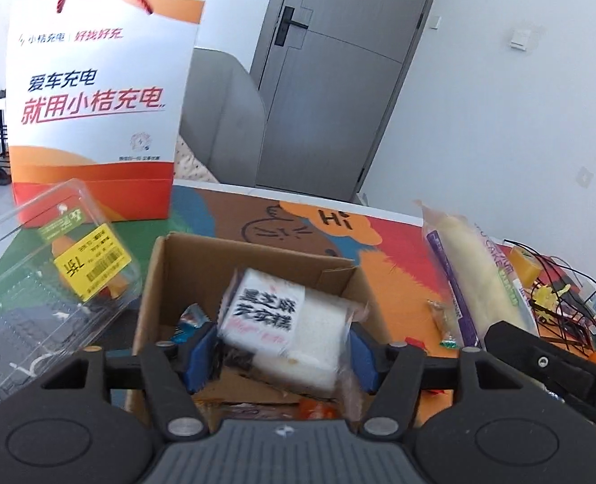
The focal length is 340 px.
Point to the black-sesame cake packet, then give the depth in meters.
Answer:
[282, 312], 0.138 meters

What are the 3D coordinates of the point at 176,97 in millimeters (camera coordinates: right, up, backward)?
(-127, 153, -313)

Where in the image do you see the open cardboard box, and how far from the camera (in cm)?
[207, 258], 23.4 cm

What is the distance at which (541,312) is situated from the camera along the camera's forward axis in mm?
485

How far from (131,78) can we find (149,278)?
22.3 cm

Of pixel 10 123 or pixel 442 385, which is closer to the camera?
pixel 442 385

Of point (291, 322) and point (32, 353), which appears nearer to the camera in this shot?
point (291, 322)

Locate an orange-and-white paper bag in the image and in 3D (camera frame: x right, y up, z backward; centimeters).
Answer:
(98, 97), at (-19.8, 14.7, -27.0)

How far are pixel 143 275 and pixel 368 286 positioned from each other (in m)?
0.226

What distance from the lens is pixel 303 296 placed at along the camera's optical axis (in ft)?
0.481

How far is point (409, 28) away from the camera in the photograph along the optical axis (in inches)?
63.09

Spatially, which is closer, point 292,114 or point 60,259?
point 60,259

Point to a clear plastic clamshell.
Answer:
(18,272)

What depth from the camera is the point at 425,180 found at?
154.7 cm

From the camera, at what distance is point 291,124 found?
189.2cm

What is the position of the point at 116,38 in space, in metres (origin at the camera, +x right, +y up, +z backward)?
(-0.172, 0.198, -0.242)

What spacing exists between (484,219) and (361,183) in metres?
1.147

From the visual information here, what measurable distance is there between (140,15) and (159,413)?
1.096ft

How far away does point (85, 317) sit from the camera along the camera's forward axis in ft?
0.718

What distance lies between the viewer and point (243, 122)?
0.875m

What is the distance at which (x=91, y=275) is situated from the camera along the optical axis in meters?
0.221
